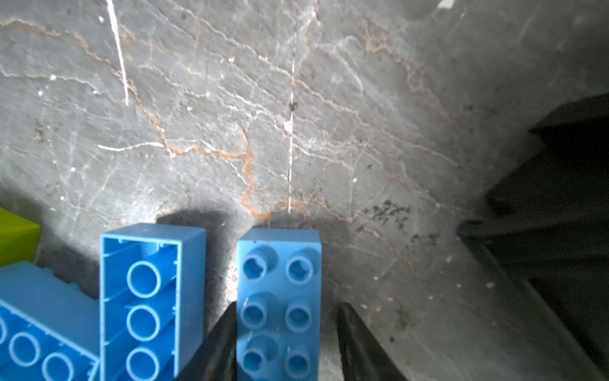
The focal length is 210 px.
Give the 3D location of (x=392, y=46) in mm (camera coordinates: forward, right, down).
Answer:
(88, 42, -56)

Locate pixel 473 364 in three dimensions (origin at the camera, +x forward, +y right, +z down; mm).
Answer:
(94, 81, 72)

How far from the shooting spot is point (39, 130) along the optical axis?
0.340 ft

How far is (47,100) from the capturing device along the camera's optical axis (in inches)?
4.03

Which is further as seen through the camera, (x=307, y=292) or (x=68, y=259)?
(x=68, y=259)

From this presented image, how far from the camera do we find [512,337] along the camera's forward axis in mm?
92

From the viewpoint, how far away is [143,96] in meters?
0.10

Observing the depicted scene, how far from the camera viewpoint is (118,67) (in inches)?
3.87

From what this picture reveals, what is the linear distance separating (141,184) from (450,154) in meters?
0.14

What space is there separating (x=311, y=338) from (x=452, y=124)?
9.7cm

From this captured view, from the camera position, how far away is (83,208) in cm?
10.4

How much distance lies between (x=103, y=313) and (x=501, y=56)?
0.18 meters

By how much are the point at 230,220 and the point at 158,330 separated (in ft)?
0.15

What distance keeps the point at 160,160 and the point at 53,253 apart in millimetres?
73

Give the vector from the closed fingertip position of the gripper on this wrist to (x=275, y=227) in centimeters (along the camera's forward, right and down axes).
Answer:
(0.3, -0.6, -3.5)

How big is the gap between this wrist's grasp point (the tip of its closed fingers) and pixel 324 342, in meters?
0.02

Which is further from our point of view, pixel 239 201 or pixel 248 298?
pixel 239 201

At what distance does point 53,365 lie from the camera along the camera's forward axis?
0.09 metres

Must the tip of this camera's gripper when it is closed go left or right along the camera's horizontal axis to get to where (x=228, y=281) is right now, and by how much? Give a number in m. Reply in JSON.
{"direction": "left", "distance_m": 0.029}

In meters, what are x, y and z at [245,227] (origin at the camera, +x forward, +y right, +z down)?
(0.098, -0.021, 0.016)

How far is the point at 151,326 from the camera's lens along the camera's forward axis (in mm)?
84

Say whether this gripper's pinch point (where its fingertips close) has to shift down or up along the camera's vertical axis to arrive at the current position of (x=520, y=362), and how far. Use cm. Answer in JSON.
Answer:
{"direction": "down", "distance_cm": 1.9}

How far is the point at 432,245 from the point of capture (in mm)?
92

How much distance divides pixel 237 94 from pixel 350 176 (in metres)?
0.06
